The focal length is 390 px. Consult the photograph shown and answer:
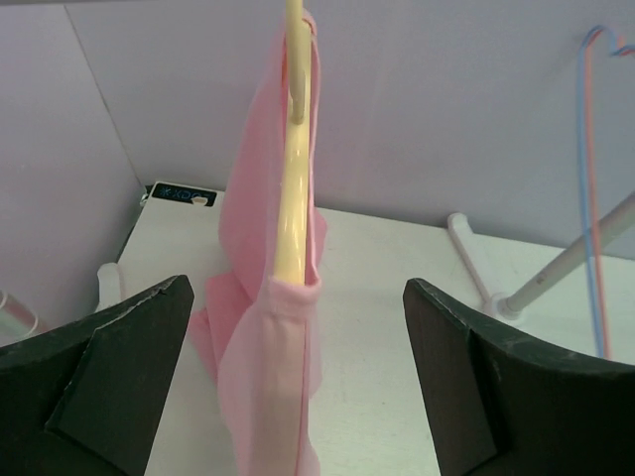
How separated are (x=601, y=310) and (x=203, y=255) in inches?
25.60

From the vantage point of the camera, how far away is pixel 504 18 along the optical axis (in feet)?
1.37

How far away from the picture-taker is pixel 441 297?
11.9cm

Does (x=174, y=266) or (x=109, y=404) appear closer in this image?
(x=109, y=404)

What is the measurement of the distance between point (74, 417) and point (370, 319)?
541 millimetres

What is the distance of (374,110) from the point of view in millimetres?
534

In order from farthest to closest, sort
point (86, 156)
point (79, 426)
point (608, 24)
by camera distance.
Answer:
point (86, 156)
point (608, 24)
point (79, 426)

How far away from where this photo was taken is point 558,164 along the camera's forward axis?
1.847 feet

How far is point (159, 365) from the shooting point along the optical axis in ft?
0.40

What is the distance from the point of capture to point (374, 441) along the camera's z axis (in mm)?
505

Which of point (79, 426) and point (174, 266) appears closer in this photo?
point (79, 426)

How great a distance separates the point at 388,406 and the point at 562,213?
43.1 centimetres

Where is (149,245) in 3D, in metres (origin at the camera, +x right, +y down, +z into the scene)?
(-0.261, 0.006, 0.631)

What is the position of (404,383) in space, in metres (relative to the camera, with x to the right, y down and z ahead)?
(0.133, 0.200, 0.548)

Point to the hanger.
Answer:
[295, 198]

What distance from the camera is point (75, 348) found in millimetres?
81

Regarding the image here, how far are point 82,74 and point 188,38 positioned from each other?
153 millimetres

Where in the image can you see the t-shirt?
(269, 398)

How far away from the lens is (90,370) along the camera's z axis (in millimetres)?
85
